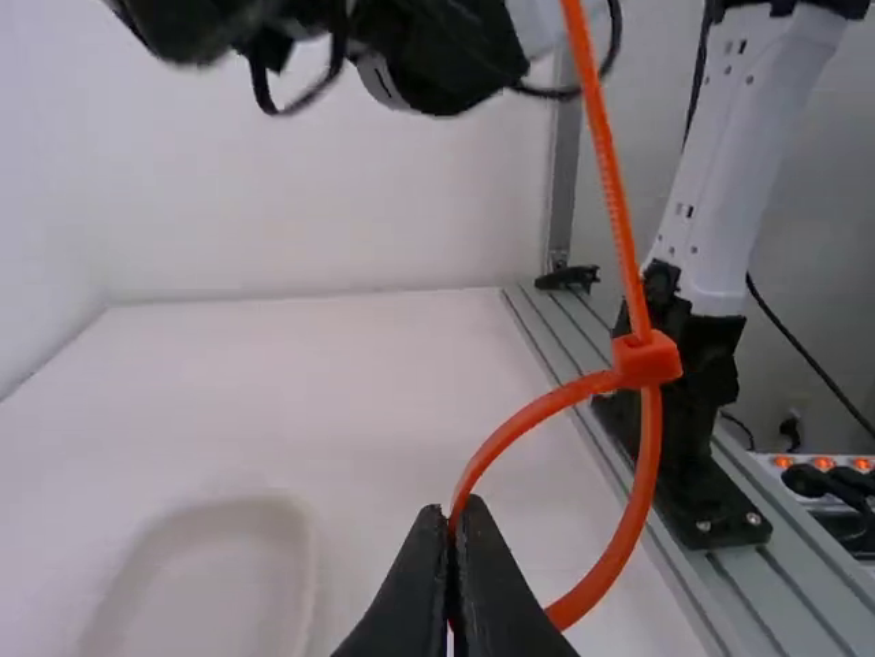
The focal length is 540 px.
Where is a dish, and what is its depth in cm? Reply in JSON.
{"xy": [207, 549], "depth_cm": 42.2}
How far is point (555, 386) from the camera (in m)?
0.64
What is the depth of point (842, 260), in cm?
103.0
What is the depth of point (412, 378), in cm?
68.4
